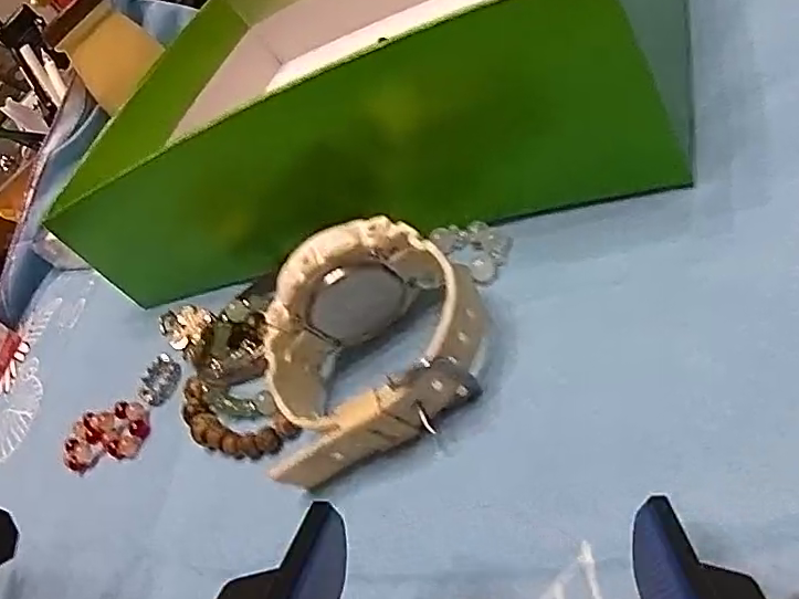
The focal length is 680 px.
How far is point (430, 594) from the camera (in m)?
0.156
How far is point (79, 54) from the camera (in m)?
0.415
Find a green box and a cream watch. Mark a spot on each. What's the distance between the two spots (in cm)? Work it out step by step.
Green box: at (470, 49), depth: about 16.3 cm
Cream watch: at (353, 279), depth: about 19.0 cm
Gap in the image plane: about 6.7 cm
Depth gap = 19.0 - 16.3 = 2.7 cm
Total distance = sqrt(gap in the image plane^2 + depth gap^2) = sqrt(6.7^2 + 2.7^2) = 7.2 cm
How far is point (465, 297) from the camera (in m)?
0.181
